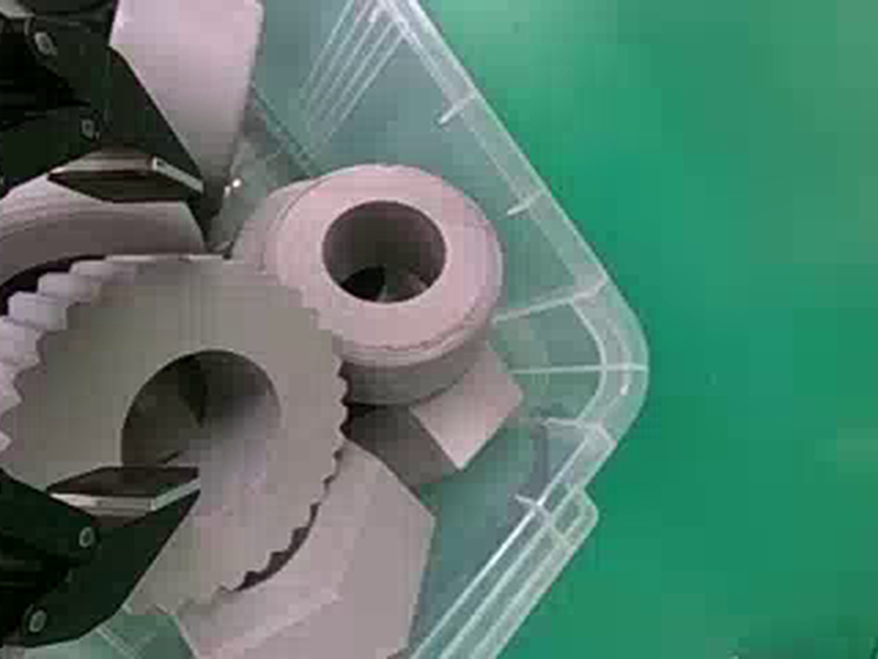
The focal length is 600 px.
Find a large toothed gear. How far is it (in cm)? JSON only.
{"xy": [130, 314], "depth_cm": 16.0}
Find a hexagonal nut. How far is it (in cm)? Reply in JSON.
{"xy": [330, 610], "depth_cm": 19.0}
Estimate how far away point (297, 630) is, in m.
0.190
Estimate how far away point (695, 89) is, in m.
0.527
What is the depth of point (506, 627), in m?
0.229
